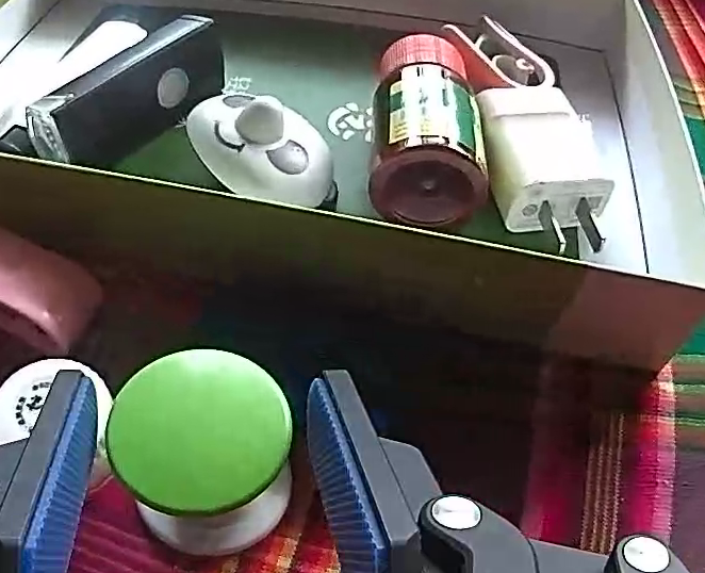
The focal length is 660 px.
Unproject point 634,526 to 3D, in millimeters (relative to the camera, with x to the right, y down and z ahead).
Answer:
(68, 56, 137)

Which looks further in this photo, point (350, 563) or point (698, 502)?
point (698, 502)

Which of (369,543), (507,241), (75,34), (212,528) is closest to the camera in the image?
(369,543)

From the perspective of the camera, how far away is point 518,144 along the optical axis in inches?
6.92

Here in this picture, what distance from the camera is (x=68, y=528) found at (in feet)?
0.276

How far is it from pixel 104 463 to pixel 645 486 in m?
0.124

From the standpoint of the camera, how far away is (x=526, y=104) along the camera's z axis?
0.187m

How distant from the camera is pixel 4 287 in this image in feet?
0.442

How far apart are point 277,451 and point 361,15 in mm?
189

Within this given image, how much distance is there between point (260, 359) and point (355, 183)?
64 mm

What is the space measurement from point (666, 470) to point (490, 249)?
74mm

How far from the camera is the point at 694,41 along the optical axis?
269 mm

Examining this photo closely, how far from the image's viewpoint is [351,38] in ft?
0.777

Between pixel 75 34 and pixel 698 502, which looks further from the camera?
pixel 75 34

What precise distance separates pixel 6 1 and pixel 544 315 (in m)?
0.222

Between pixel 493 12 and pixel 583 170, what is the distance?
0.327ft

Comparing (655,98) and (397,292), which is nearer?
(397,292)

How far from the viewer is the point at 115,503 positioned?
130mm

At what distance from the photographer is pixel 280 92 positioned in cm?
21.4

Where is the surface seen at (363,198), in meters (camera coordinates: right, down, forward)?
(0.003, -0.025, 0.187)

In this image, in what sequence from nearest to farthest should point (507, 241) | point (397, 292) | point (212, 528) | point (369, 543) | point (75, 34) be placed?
1. point (369, 543)
2. point (212, 528)
3. point (397, 292)
4. point (507, 241)
5. point (75, 34)

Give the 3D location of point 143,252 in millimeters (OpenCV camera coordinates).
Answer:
(-52, -8, 156)

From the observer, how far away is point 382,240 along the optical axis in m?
0.138
